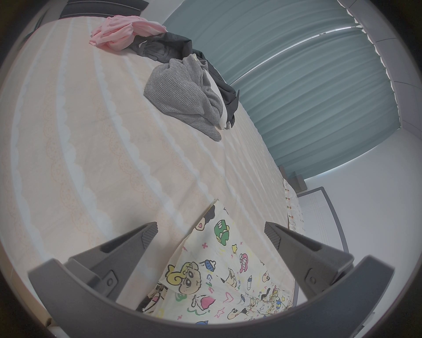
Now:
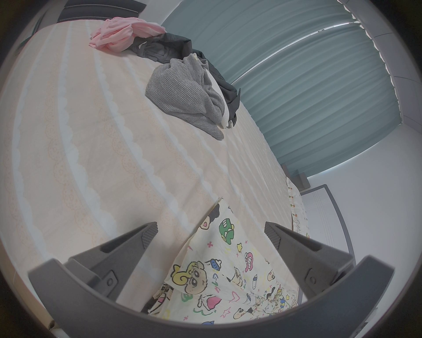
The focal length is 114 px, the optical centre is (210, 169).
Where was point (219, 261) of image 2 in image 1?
[214, 262]
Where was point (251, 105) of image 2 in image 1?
[250, 106]
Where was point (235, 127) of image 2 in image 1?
[233, 129]
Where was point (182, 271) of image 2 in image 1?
[177, 271]
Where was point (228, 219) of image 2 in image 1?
[223, 220]
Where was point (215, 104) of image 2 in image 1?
[213, 105]
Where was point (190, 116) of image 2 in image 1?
[188, 117]
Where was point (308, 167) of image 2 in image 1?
[305, 169]
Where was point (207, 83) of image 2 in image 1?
[206, 84]
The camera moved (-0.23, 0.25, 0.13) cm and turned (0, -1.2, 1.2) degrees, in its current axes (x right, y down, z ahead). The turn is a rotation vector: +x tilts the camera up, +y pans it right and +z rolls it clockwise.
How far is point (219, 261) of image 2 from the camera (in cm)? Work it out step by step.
Same point in image 1: (214, 262)
Lens distortion: too large to triangulate
Depth by eye ≈ 13.7 cm
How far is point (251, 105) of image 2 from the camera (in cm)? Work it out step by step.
Same point in image 1: (250, 106)
Lens distortion: too large to triangulate
Depth by eye ≈ 123.3 cm
